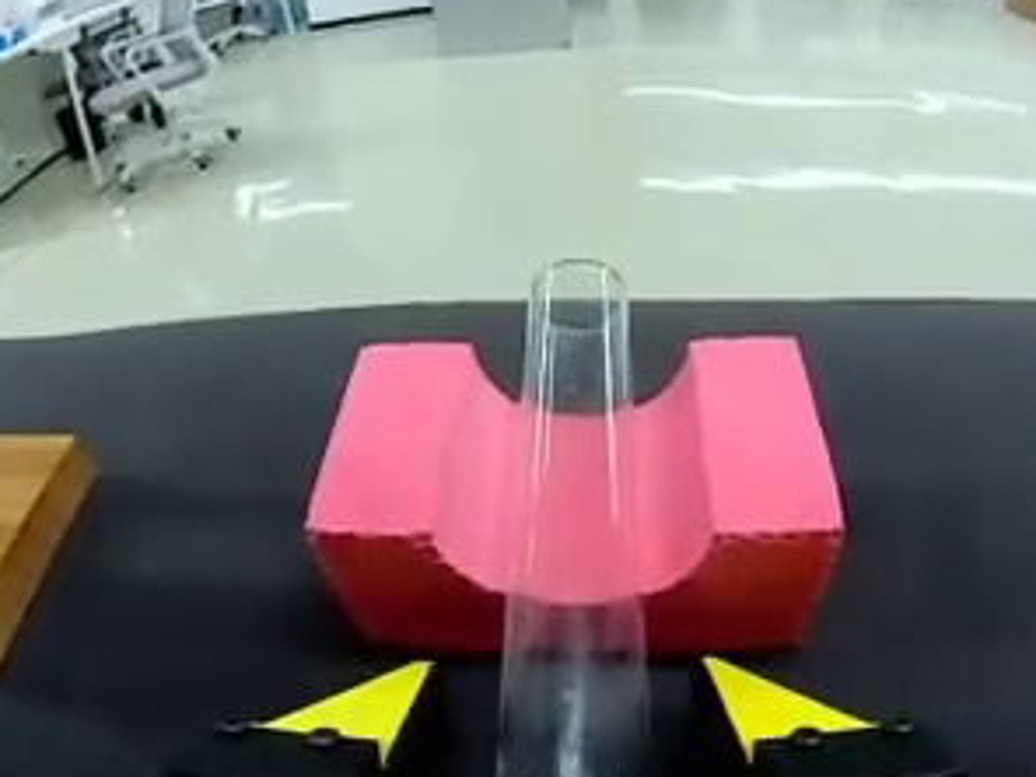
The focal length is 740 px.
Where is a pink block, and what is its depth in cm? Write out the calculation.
Position in the image: (418, 530)
Edge pixels: (312, 503), (833, 493)
Size in pixels = sqrt((833 - 312)^2 + (503 - 493)^2) = 521 px
Actual size: about 7.9 cm
Distance from the camera = focal length * actual size / size in pixels = 740 * 7.9 / 521 = 11.2 cm
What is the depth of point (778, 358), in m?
0.126
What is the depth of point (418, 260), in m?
1.847
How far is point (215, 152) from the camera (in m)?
2.670
